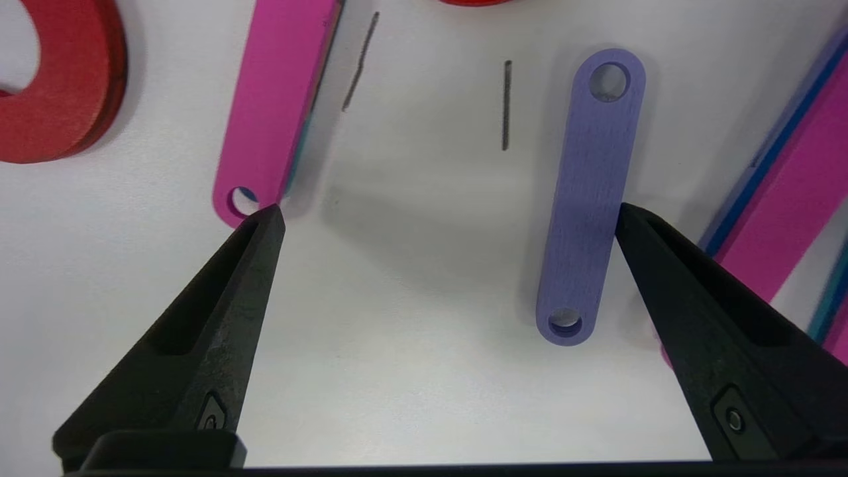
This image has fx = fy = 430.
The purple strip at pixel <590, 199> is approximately 0.019 m in width.
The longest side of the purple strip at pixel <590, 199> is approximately 0.090 m.
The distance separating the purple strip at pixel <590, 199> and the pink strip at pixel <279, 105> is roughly 0.093 m.
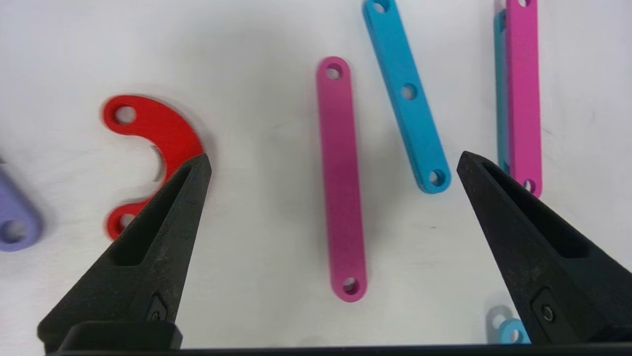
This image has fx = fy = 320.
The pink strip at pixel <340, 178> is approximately 0.019 m in width.
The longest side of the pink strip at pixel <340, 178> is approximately 0.129 m.
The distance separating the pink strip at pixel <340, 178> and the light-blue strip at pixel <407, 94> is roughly 0.064 m.
